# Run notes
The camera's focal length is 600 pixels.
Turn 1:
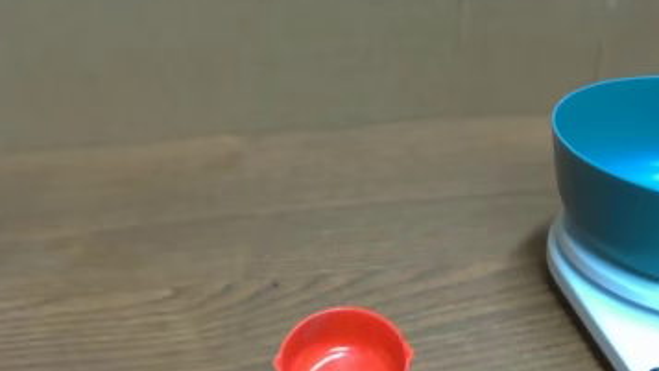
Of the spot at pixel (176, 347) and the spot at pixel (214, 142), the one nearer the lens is the spot at pixel (176, 347).
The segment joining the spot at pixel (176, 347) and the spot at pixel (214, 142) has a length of 290 millimeters.
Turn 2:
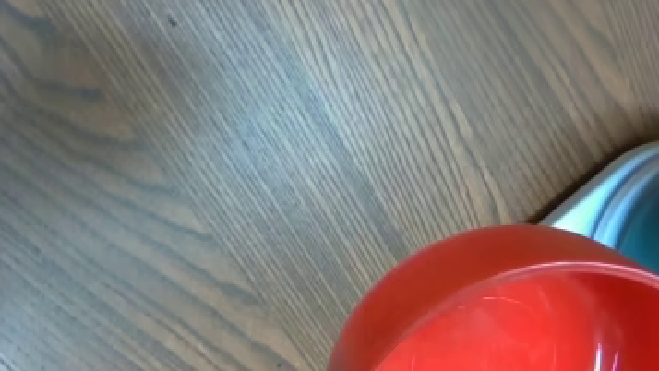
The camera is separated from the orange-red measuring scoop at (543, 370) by 106 millimeters.
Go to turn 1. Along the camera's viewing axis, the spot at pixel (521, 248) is 412 millimeters out.
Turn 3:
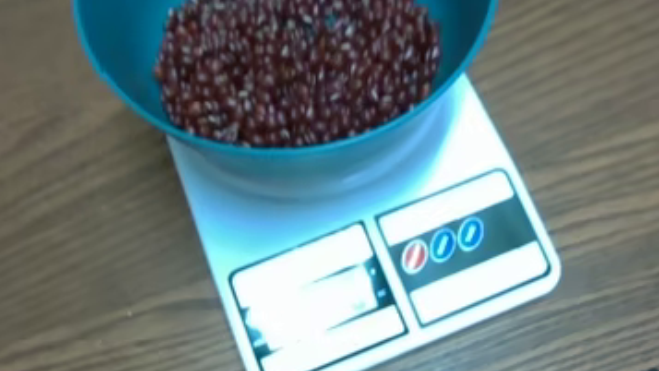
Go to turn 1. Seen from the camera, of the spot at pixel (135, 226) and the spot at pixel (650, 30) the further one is the spot at pixel (650, 30).
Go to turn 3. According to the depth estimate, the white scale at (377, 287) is 275 millimeters from the camera.
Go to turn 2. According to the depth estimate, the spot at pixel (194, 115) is 312 millimeters from the camera.
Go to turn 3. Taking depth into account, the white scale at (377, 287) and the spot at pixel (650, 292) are 134 millimeters apart.
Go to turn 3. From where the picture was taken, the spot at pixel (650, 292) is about 285 millimeters away.
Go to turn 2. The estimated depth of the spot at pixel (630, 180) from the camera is 383 millimeters.
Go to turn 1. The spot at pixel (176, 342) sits 351 millimeters from the camera.
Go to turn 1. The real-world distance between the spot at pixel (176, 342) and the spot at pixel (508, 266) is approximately 216 millimeters.
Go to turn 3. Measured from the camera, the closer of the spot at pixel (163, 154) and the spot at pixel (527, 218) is the spot at pixel (527, 218).
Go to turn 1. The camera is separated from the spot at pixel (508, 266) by 394 millimeters.
